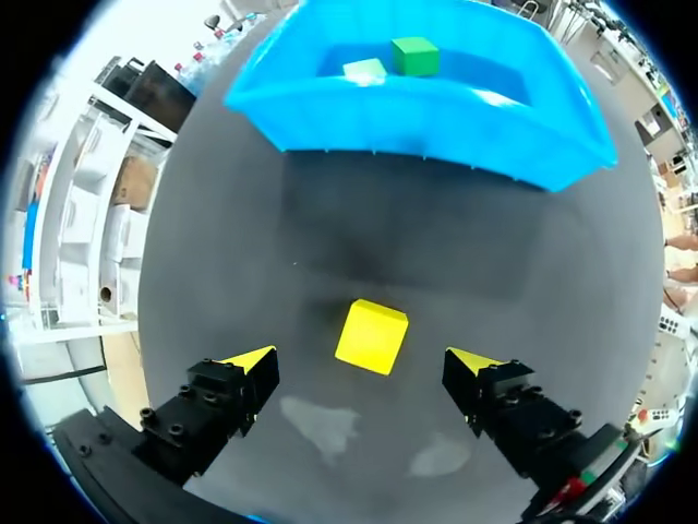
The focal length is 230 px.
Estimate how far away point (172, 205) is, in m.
0.177
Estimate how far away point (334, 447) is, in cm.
13.9
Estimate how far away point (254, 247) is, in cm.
15.8
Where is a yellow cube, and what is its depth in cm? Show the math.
Pixel: (371, 337)
Edges: (342, 327), (400, 346)
Span in the image = sqrt((400 - 342)^2 + (346 - 327)^2) = 61 px
Actual span ≈ 3.1 cm
Depth = focal length * actual span / span in the image = 230 * 3.1 / 61 = 11.7 cm
